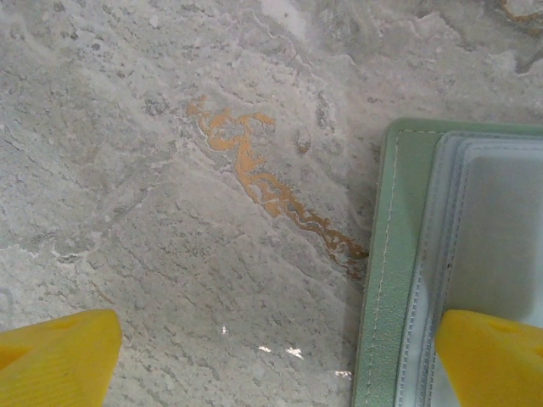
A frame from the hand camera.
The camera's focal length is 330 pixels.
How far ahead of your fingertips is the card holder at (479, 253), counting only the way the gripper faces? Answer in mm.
8

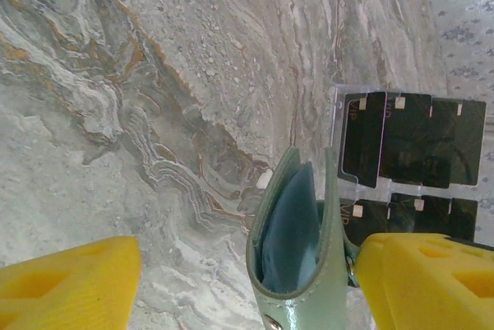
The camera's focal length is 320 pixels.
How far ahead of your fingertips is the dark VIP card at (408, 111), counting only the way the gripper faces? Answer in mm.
223

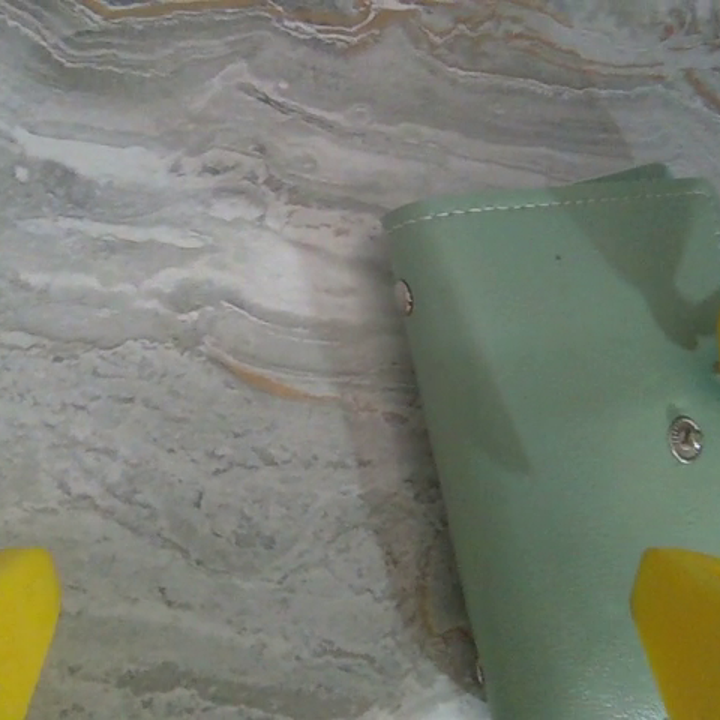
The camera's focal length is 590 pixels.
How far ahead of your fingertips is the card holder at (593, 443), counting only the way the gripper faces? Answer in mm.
21

